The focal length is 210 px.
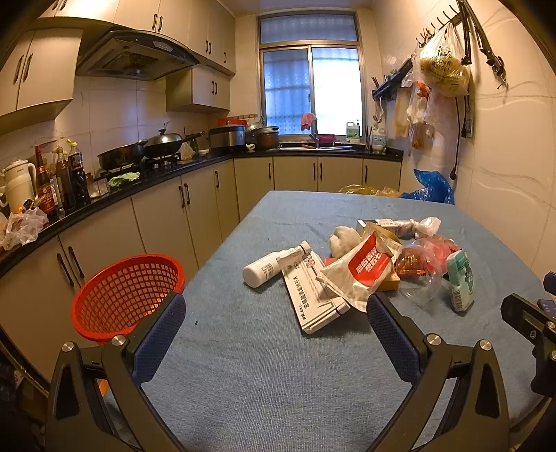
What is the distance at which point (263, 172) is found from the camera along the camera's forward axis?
1.756 m

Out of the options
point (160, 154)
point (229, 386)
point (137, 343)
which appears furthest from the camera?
point (160, 154)

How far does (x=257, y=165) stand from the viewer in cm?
173.9

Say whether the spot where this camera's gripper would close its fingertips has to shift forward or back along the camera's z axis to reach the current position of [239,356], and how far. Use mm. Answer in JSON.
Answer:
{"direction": "forward", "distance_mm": 44}

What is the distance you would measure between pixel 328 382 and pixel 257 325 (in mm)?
97

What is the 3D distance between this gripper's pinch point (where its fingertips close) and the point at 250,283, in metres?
0.143

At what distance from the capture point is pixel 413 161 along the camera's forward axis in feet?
4.029

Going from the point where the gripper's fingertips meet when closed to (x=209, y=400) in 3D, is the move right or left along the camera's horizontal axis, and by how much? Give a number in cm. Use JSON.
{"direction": "left", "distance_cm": 5.6}

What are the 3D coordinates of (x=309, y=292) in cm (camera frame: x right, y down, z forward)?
(3.7, 6.9, 22.9)

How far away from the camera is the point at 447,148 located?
2.459 feet

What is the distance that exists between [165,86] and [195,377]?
2.056 metres

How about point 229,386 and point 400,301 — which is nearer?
point 229,386

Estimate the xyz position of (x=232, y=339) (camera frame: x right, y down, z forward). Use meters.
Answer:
(-0.044, 0.109, 0.193)

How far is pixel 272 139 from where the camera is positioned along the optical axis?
195.7 cm

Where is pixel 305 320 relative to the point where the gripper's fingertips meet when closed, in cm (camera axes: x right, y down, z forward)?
(3.0, 5.5, 7.0)

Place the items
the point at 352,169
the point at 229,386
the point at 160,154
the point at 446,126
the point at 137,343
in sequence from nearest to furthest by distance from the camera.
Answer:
the point at 137,343
the point at 229,386
the point at 446,126
the point at 160,154
the point at 352,169

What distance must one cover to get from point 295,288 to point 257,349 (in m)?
0.089

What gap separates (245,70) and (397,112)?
5.366ft

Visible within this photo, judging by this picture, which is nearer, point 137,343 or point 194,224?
point 137,343

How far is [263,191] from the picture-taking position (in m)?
1.830

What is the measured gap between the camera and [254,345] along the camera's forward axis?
0.187m

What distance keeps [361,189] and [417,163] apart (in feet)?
1.756

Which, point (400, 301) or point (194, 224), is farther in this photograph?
point (194, 224)

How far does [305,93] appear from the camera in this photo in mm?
1987

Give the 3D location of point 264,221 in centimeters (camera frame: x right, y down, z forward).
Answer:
(-2.6, -2.1, 47.4)

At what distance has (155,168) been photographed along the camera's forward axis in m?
1.039

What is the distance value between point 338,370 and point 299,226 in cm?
31.8
